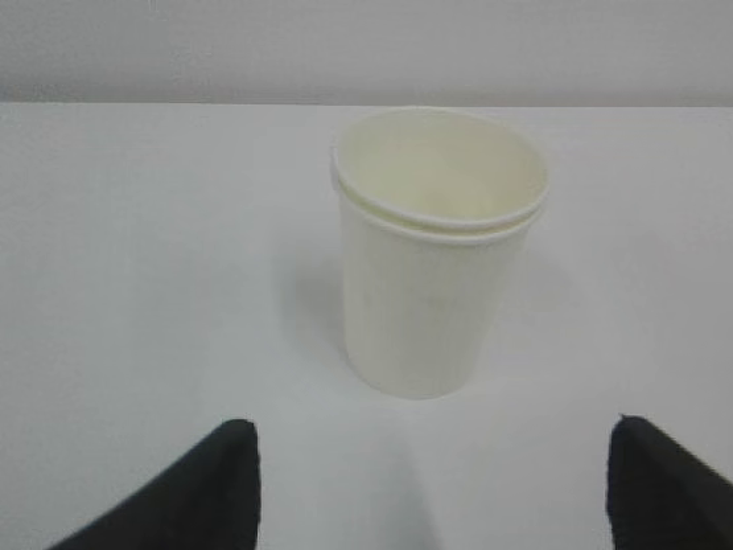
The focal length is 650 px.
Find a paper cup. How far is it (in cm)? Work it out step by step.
Location: (441, 188)
Opposite edges: (439, 109), (439, 394)
Size in the image = 394 - 109 = 285 px
True size ~ 10.7 cm
Depth = focal length * true size / size in the image = 650 * 10.7 / 285 = 24.4 cm
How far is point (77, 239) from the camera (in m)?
0.296
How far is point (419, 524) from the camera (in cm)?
21.0
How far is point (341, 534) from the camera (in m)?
0.204
